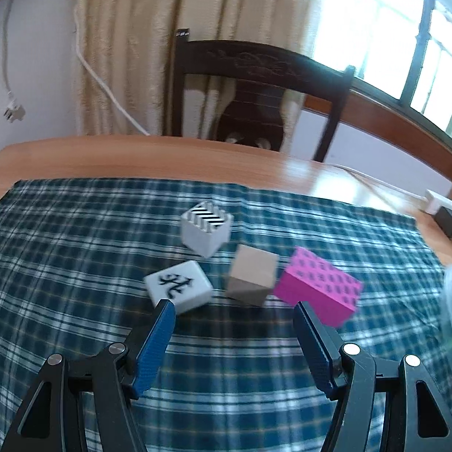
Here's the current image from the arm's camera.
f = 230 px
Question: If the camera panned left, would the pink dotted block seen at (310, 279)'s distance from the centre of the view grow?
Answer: yes

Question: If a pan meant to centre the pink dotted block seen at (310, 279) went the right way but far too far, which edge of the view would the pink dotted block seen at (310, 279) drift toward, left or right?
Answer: left

